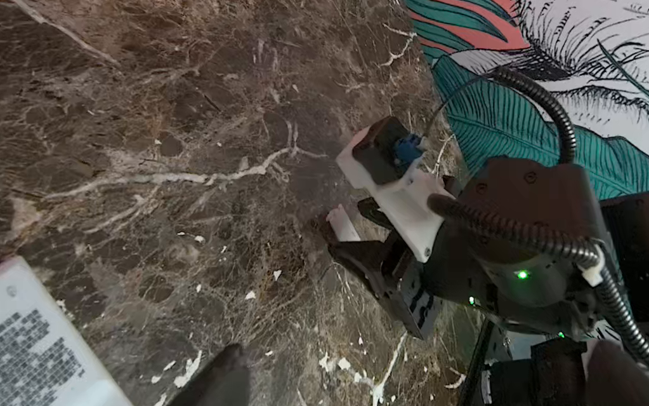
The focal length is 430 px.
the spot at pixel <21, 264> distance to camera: 23.4cm.
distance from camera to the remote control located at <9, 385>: 22.6cm.
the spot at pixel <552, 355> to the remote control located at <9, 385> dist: 49.0cm.
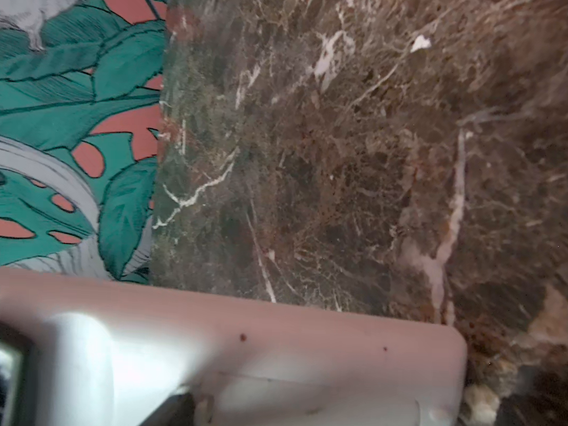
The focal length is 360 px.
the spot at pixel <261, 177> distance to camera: 24.8cm.
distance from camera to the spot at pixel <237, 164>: 28.3cm.
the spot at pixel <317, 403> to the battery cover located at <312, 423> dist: 0.6cm.
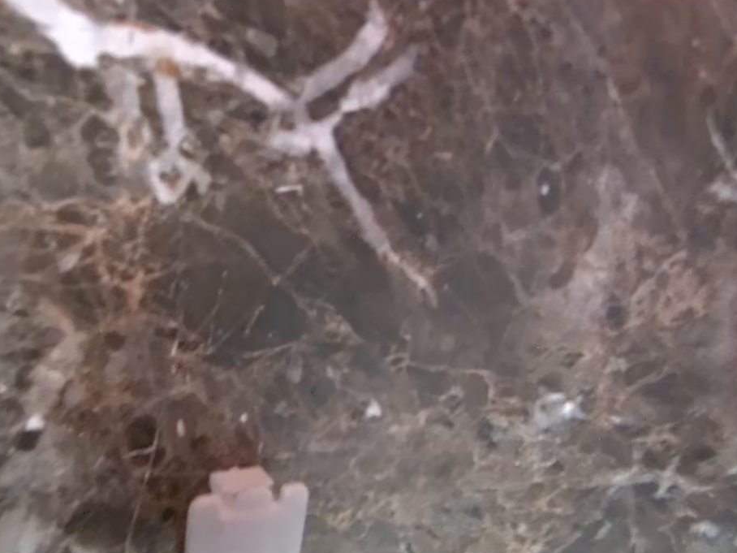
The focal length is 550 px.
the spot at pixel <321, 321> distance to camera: 11.6cm.
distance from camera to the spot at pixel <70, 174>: 8.2cm.
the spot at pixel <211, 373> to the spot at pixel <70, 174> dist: 4.4cm.
